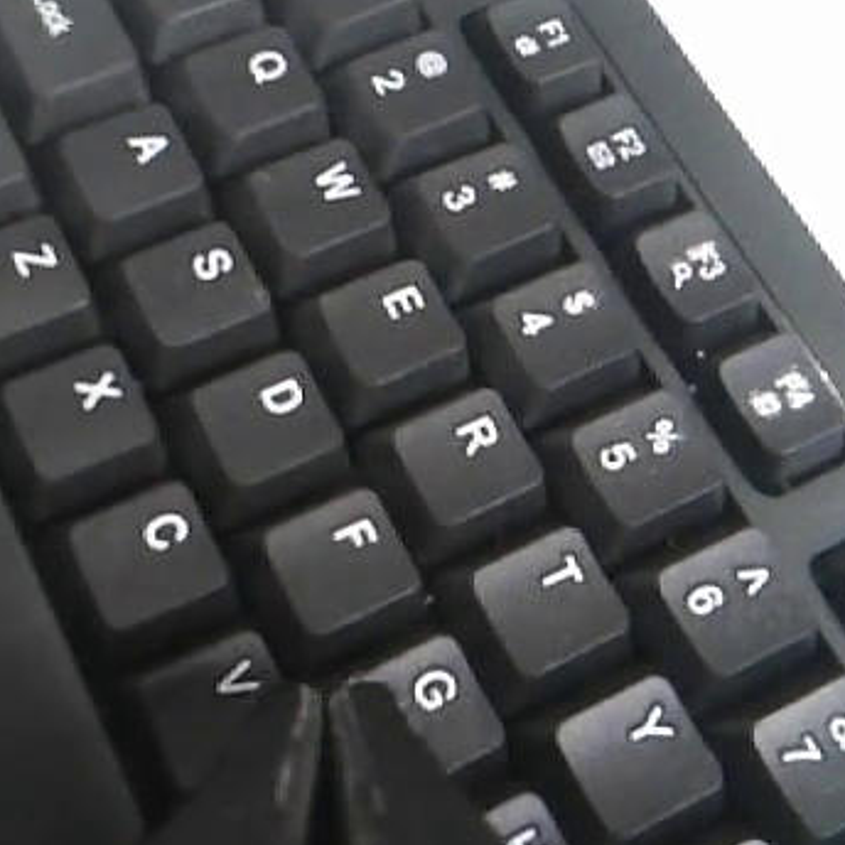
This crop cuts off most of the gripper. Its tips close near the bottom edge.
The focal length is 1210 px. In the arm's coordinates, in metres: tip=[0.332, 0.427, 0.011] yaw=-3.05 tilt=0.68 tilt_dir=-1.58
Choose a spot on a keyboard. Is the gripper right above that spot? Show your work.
Keyboard: at (121, 347)
Going straight down, the gripper lands at: (317, 836)
Error right in the picture ≈ -0.023 m
Error up in the picture ≈ 0.056 m
Picture right, in the arm's axes = (cos(yaw), sin(yaw)) = (cos(-3.05), sin(-3.05)) = (-0.996, -0.091)
Picture up, in the arm's axes = (-sin(yaw), cos(yaw)) = (0.091, -0.996)
Move = error right × picture right + error up × picture up = -0.023 × (-0.996, -0.091) + 0.056 × (0.091, -0.996) = (0.028, -0.054) m
New position = tip + move = (0.332, 0.427) + (0.028, -0.054) = (0.360, 0.373) m
Distance to move = √(0.028² + (-0.054)²) = 0.061 m
Lined up (within 0.02 m)? 0.061 ≥ 0.02, so no
